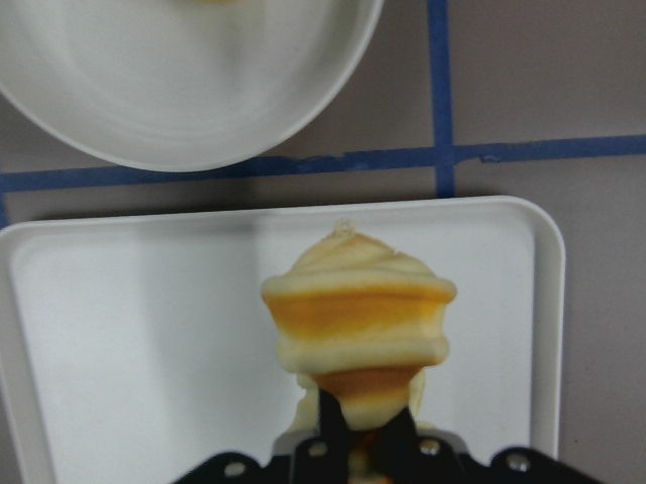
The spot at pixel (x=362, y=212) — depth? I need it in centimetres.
roughly 24.5 cm
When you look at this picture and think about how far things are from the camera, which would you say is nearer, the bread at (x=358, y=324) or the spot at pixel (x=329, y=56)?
the bread at (x=358, y=324)
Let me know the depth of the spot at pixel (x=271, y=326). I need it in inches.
roughly 10.3 in
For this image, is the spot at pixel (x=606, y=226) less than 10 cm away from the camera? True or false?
false
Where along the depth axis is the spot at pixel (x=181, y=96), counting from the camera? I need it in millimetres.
roughly 235 mm
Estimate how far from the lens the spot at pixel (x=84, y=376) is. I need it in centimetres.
roughly 26.9 cm
